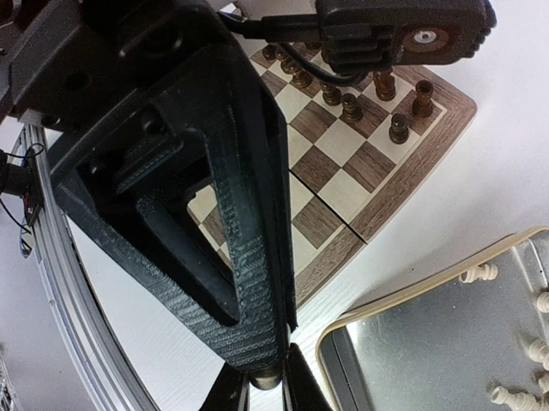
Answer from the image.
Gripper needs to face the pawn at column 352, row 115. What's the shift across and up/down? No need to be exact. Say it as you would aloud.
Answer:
right: seven centimetres and up: six centimetres
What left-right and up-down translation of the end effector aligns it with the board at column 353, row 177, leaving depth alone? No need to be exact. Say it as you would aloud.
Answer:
right: seven centimetres and up: one centimetre
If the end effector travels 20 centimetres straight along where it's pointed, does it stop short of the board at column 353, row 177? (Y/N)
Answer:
N
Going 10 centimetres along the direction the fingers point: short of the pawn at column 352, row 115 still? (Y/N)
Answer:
Y
